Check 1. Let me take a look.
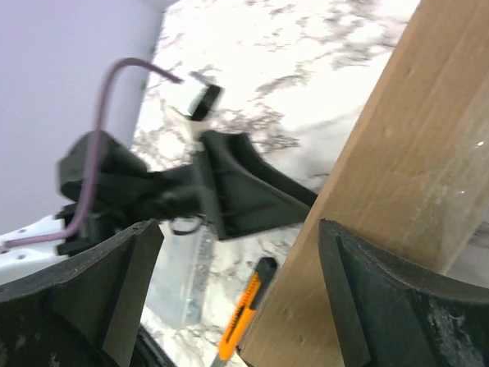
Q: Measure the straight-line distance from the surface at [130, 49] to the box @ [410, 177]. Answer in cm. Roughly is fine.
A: 88 cm
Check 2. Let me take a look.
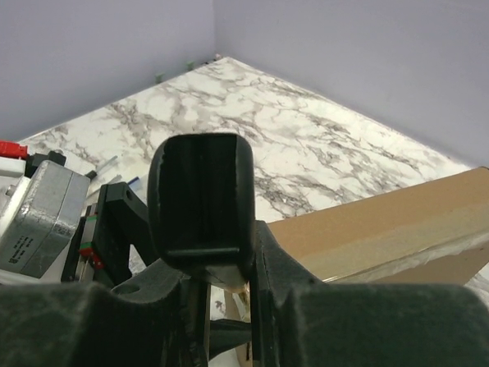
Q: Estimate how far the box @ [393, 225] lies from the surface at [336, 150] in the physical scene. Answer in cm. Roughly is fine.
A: 38 cm
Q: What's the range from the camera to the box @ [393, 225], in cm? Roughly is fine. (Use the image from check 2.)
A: 25 cm
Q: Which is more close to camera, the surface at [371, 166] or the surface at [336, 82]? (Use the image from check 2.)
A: the surface at [371, 166]
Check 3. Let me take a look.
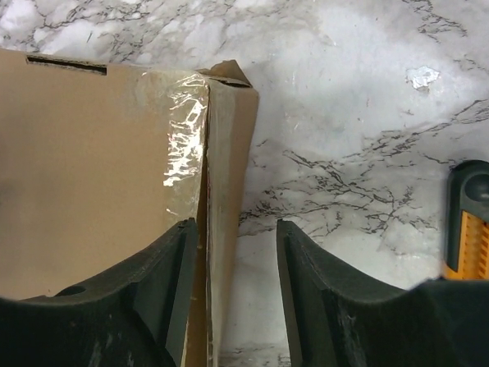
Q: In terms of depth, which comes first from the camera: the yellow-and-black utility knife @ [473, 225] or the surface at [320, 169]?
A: the yellow-and-black utility knife @ [473, 225]
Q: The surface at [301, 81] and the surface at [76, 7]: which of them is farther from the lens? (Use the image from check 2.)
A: the surface at [301, 81]
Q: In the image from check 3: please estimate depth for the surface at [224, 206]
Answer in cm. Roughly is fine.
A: 19 cm
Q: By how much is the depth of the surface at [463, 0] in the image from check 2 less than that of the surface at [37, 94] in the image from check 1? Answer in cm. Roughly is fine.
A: 26 cm
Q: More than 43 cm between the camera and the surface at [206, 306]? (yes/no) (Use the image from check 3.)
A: no
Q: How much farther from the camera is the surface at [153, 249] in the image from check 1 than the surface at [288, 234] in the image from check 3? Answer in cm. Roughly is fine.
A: 2 cm
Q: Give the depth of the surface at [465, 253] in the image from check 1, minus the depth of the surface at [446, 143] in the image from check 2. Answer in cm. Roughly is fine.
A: -35 cm
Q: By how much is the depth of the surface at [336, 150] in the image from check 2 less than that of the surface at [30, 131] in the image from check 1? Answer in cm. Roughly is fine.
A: 13 cm
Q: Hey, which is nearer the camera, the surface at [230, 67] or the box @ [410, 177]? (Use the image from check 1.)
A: the box @ [410, 177]
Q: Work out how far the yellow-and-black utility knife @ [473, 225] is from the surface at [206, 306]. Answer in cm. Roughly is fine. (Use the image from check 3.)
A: 15 cm
